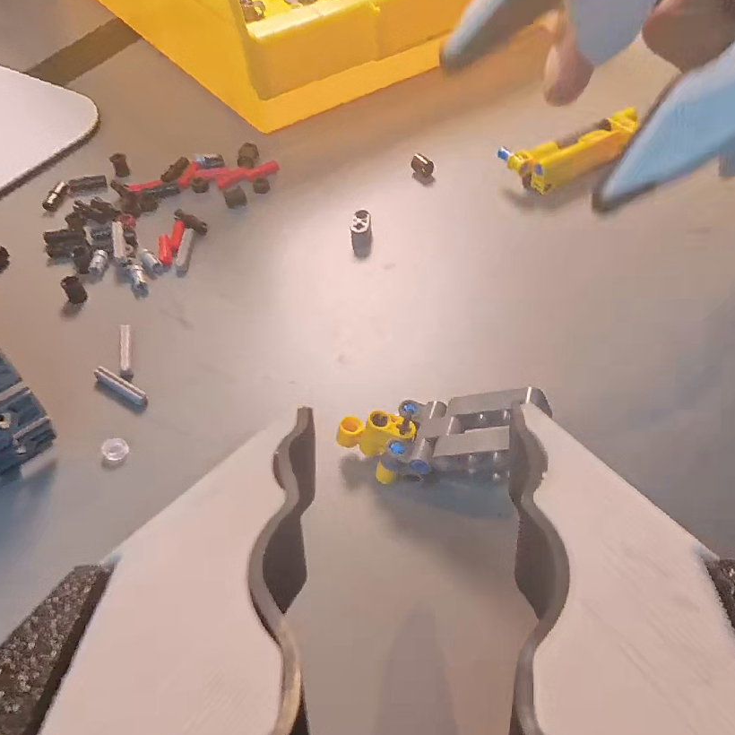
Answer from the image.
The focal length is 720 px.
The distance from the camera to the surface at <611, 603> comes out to 8.2 centimeters.
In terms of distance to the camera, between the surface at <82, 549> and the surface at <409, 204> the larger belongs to the surface at <409, 204>.
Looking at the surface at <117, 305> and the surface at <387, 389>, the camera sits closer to the surface at <387, 389>.
